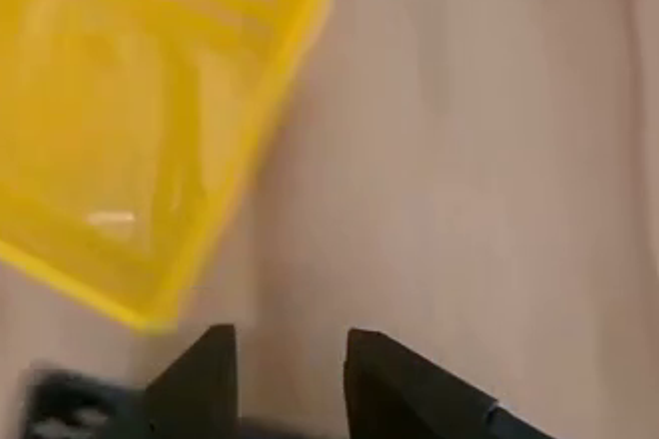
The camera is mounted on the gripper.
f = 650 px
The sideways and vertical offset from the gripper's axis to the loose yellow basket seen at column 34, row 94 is 9 centimeters to the left and 2 centimeters up.
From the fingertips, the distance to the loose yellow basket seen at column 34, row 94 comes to 18 centimeters.
